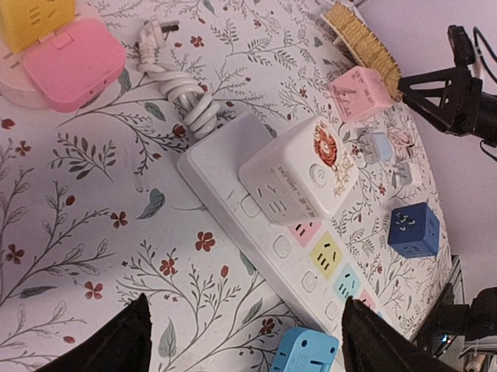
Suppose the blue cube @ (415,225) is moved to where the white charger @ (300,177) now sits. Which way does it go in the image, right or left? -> left
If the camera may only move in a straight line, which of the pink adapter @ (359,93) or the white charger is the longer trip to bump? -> the pink adapter
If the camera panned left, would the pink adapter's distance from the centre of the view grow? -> yes
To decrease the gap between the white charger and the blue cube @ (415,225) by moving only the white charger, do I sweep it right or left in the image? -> right
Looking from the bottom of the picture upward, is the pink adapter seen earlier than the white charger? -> no
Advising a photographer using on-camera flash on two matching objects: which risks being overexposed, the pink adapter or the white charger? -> the white charger
